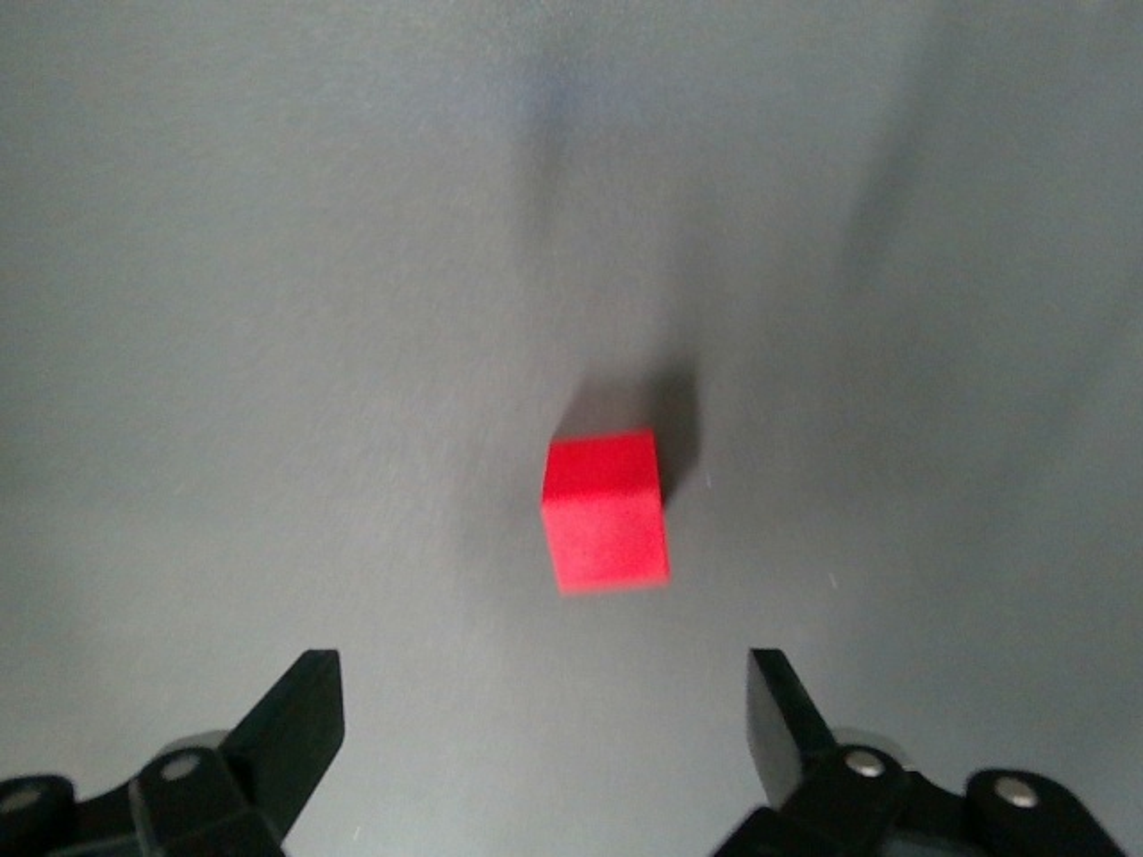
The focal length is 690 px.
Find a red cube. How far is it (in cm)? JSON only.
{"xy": [600, 507], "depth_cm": 19.7}
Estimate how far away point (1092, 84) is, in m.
0.169
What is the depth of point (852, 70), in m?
0.170
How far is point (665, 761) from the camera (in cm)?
30.6
